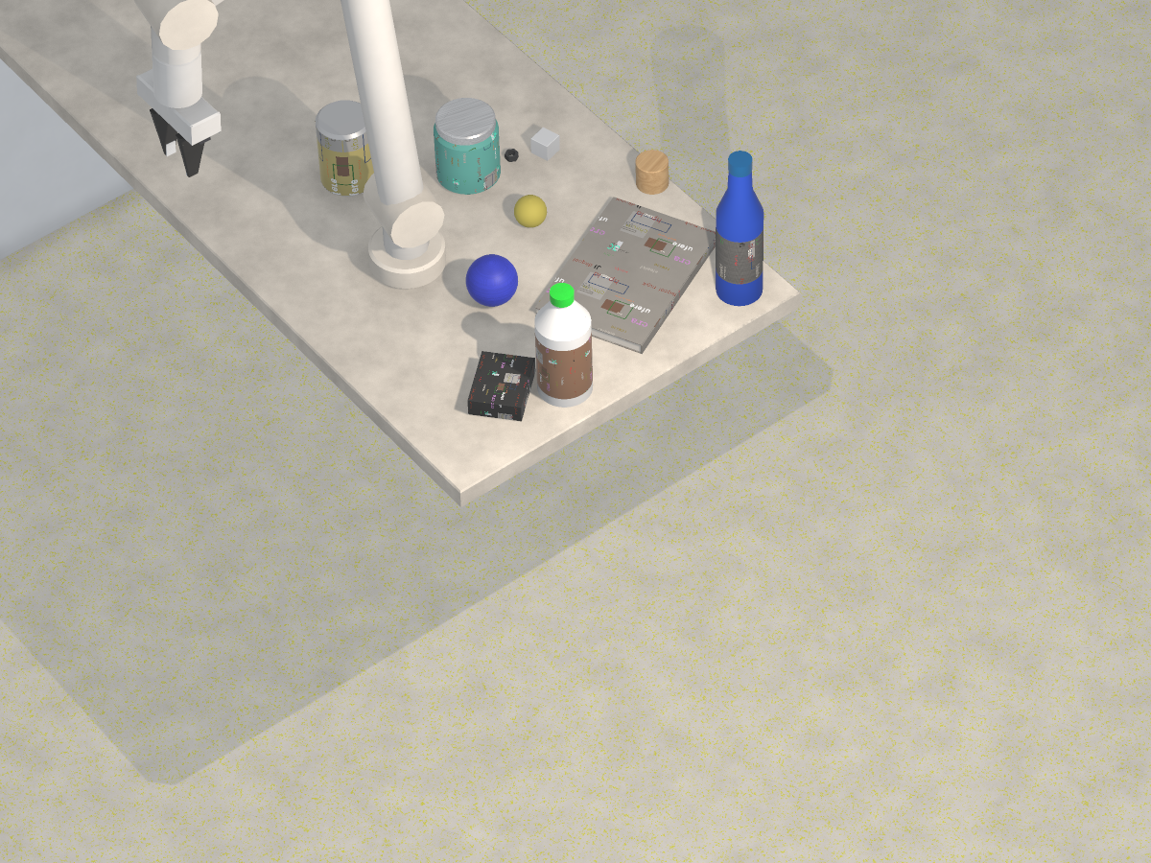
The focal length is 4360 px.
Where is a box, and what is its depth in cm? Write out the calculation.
Pixel: (501, 385)
Endpoints: (473, 382), (530, 390)
Size in pixels = √((530 − 473)² + (390 − 382)²) = 58 px
True size ≈ 7.2 cm
Depth = focal length × true size ÷ size in pixels = 4360 × 7.2 ÷ 58 = 541.2 cm
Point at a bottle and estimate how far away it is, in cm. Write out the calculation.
Pixel: (739, 236)
Endpoints: (716, 228), (763, 228)
Size in pixels = 763 − 716 = 47 px
True size ≈ 5.9 cm
Depth = focal length × true size ÷ size in pixels = 4360 × 5.9 ÷ 47 = 547.3 cm
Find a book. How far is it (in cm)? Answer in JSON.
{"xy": [633, 271], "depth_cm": 555.8}
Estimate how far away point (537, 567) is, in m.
6.134
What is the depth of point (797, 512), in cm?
619.2
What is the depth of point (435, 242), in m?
5.575
